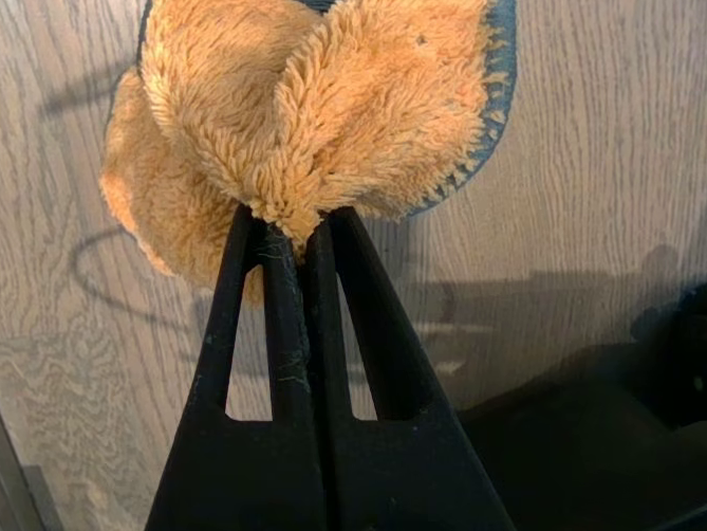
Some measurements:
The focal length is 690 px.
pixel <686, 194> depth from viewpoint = 54.2 centimetres
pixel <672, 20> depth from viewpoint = 47.4 centimetres
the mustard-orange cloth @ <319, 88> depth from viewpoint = 13.3 centimetres
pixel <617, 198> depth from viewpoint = 53.7 centimetres
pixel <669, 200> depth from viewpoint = 54.4 centimetres
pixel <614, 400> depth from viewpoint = 54.0 centimetres
